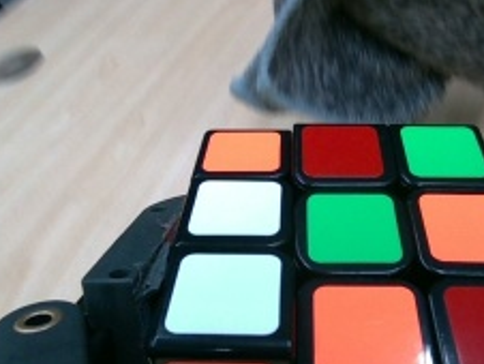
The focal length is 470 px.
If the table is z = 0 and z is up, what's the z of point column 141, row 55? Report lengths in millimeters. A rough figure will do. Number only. 0
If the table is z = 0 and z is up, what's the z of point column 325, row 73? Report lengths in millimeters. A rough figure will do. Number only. 54
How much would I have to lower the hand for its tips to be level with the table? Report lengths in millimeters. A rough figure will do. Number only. 96
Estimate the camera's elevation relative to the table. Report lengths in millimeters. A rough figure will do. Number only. 187
